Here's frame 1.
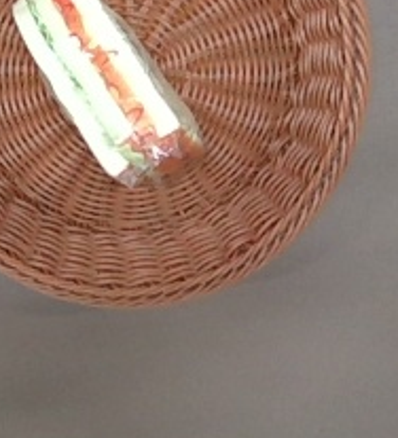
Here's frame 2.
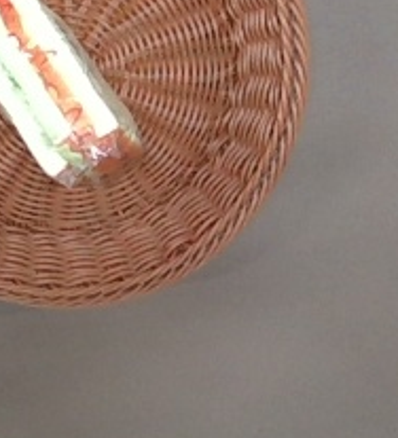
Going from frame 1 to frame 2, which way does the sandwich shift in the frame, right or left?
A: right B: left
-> B
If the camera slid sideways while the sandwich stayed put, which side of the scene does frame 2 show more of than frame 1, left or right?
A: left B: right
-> B
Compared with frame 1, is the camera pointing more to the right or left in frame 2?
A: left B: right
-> B
